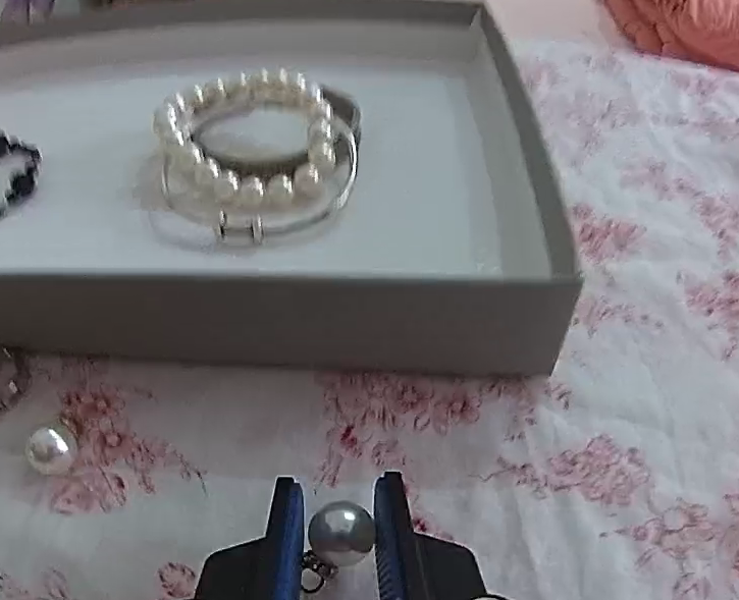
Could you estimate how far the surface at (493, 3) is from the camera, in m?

1.219 metres

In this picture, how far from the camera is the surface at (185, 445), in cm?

14.6 centimetres

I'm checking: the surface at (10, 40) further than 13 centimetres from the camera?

Yes

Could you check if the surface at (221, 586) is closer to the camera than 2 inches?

No

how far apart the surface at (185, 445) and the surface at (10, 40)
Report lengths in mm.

284 millimetres

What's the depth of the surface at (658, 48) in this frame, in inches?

40.5 inches

